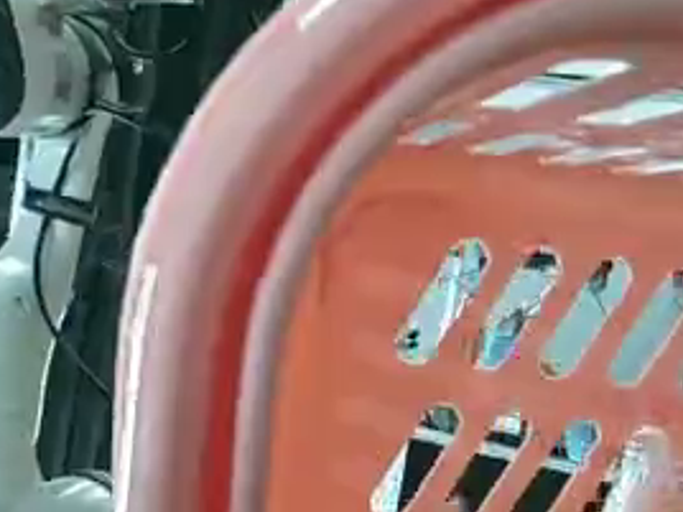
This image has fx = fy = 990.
more distant of the surface at (587, 306) / the surface at (189, 327): the surface at (587, 306)
the surface at (82, 225) depth from viewpoint: 82.8 cm
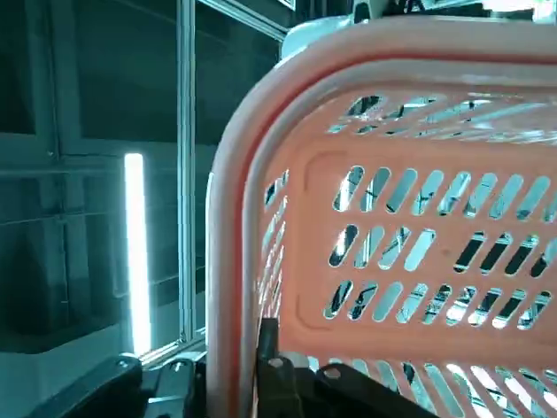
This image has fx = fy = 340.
the surface at (544, 265) depth from viewpoint: 23.9 cm
